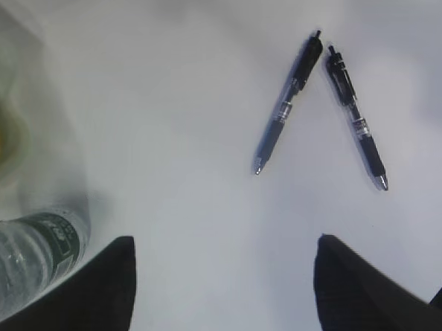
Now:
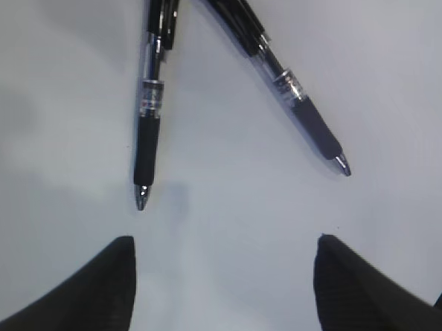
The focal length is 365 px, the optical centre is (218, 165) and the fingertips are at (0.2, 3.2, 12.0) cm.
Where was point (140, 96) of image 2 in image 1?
[278, 110]
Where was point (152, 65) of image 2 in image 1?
[289, 95]
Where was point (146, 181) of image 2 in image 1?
[265, 157]
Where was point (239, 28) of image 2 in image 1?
[341, 90]
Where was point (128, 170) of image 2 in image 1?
[255, 149]
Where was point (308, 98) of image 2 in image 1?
[371, 136]
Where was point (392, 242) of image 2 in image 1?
[405, 244]
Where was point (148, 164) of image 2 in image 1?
[269, 148]
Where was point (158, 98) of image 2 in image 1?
[288, 112]
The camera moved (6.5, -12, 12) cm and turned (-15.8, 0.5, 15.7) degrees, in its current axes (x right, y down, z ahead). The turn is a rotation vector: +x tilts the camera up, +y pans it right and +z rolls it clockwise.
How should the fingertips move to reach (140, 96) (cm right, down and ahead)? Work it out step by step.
In image 1: (278, 110)
Lens distortion: small
Without the rotation = (278, 110) rotated by (15.8, -0.5, -15.7) degrees = (247, -15)
Disparity in y = -15 − 96 = -111 px
Pixels from centre = -15 − 165 = -180 px
Depth = (focal length × move down − pixels from centre × move ahead) / disparity = (365 × (-12) − (-180) × 12) / (-111) = (-4380 − (-2160)) / (-111) = -2220 / (-111) = 20.0 cm
Right of the camera = (x − centre x) × depth / focal length = (140 − 218) × 20.0 / 365 = -4.3 cm
Down from the camera = (y − centre y) × depth / focal length = (96 − 165) × 20.0 / 365 = -3.8 cm
From the fingertips = (right, down, depth) − fingertips = (-4.3, -3.8, 20.0) − (0.2, 3.2, 12.0) = (-4.5, -7.0, 8.0) cm
Between the fingers? no
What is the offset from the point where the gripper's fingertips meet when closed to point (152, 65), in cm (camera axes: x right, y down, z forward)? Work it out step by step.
In image 1: (289, 95)
Lens distortion: small
Without the rotation = (289, 95) rotated by (15.8, -0.5, -15.7) degrees = (254, -36)
Disparity in x = 254 − 152 = 102 px
Pixels from centre = 254 − 218 = 36 px
Depth = (focal length × move right − pixels from centre × move ahead) / disparity = (365 × 6.5 − 36 × 12) / 102 = (2372.5 − 432) / 102 = 1940.5 / 102 = 19.0 cm
Right of the camera = (x − centre x) × depth / focal length = (152 − 218) × 19.0 / 365 = -3.4 cm
Down from the camera = (y − centre y) × depth / focal length = (65 − 165) × 19.0 / 365 = -5.2 cm
From the fingertips = (right, down, depth) − fingertips = (-3.4, -5.2, 19.0) − (0.2, 3.2, 12.0) = (-3.6, -8.4, 7.0) cm
Between the fingers? no
